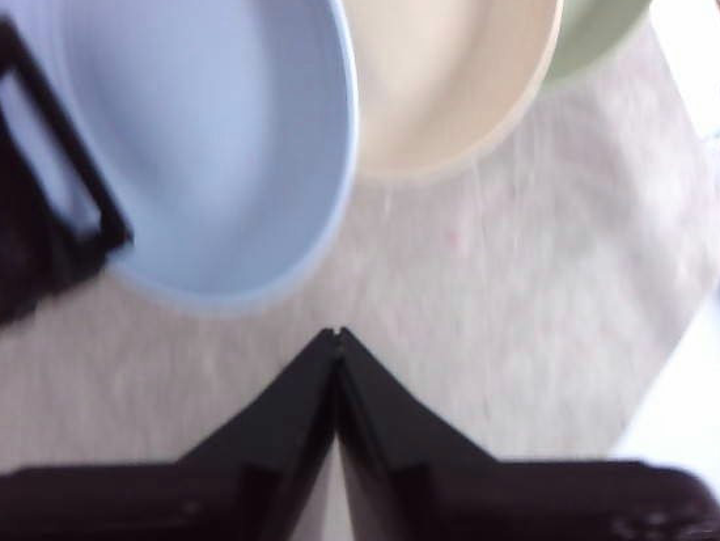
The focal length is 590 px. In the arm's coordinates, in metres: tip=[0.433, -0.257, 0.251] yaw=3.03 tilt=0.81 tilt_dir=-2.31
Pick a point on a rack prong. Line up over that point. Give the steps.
Rack prong: pixel (12, 214)
Going straight down, the gripper lands at: (102, 385)
Offset right in the picture ≈ -0.055 m
Offset up in the picture ≈ 0.074 m
Picture right, in the arm's axes = (cos(yaw), sin(yaw)) = (cos(3.03), sin(3.03)) = (-0.994, 0.111)
Picture up, in the arm's axes = (-sin(yaw), cos(yaw)) = (-0.111, -0.994)
Move = offset right × picture right + offset up × picture up = -0.055 × (-0.994, 0.111) + 0.074 × (-0.111, -0.994) = (0.046, -0.080) m
Goal = tip + move = (0.433, -0.257) + (0.046, -0.080) = (0.479, -0.337) m
Distance to move = √(0.046² + (-0.080)²) = 0.092 m
Lined up before the move (within 0.02 m)? 0.092 ≥ 0.02, so no
